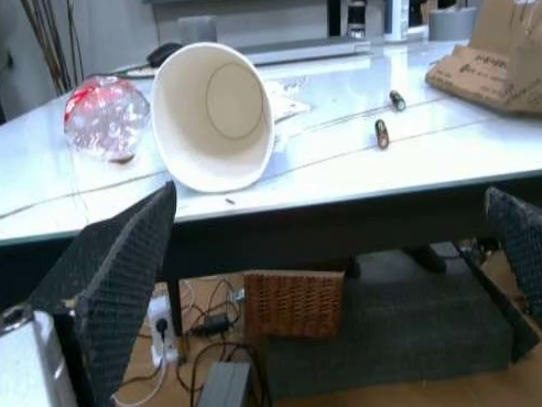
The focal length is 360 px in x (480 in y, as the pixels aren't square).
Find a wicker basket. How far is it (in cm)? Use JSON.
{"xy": [289, 303], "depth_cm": 108.7}
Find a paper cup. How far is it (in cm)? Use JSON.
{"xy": [210, 113], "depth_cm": 29.8}
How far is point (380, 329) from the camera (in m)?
1.147
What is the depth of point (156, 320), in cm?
121.5
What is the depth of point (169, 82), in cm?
26.7
